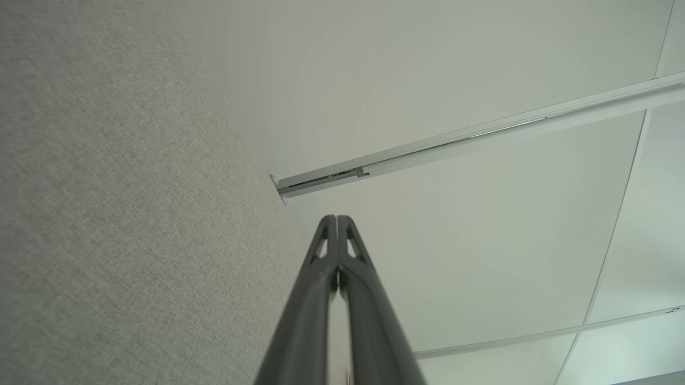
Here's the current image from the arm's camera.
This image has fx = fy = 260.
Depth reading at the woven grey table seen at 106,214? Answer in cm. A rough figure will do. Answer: Around 15 cm.
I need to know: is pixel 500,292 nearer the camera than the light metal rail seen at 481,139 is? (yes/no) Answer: No.
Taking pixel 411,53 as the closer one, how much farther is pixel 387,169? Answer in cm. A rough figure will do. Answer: Depth difference is 16 cm.
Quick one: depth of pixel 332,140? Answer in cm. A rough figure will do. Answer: I'd say 70 cm.
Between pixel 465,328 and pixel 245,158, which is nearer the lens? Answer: Going with pixel 245,158.
